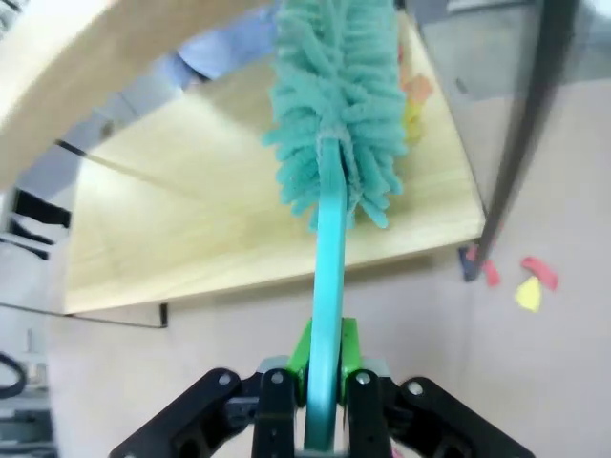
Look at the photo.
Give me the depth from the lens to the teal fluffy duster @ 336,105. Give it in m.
0.14m
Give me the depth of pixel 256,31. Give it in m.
0.41m
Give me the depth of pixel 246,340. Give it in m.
0.42m
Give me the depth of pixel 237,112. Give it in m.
0.28m
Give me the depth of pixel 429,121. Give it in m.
0.19m
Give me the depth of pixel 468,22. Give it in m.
1.02m
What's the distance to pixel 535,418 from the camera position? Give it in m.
0.24m
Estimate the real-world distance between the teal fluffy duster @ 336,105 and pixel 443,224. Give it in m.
0.09m
